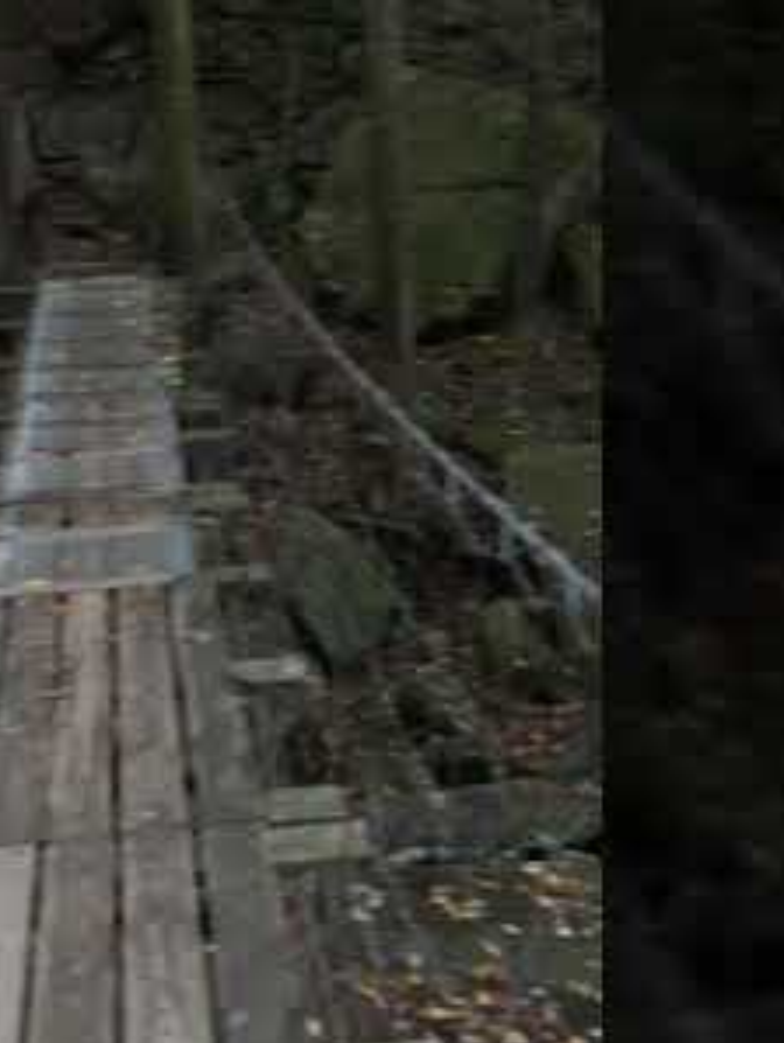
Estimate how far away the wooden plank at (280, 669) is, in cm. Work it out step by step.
Endpoints: (229, 671), (315, 668)
Physical size ≈ 14.7 cm
Apparent size = √((315 - 229)² + (671 - 668)²) = 86 px
Focal length ≈ 1660 px
Distance = focal length · physical size / apparent size = 1660 · 14.7 / 86 = 283.7 cm
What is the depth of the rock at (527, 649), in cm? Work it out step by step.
Endpoints: (527, 602), (527, 700)
Physical size ≈ 28.1 cm
Apparent size = 700 - 602 = 98 px
Distance = focal length · physical size / apparent size = 1660 · 28.1 / 98 = 476.0 cm
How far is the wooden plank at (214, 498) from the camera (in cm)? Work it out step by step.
Endpoints: (186, 499), (250, 499)
Physical size ≈ 14.4 cm
Apparent size = 250 - 186 = 64 px
Distance = focal length · physical size / apparent size = 1660 · 14.4 / 64 = 373.5 cm
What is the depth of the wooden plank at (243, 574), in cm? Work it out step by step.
Endpoints: (203, 577), (273, 570)
Physical size ≈ 14.0 cm
Apparent size = √((273 - 203)² + (577 - 570)²) = 70 px
Distance = focal length · physical size / apparent size = 1660 · 14.0 / 70 = 332.0 cm
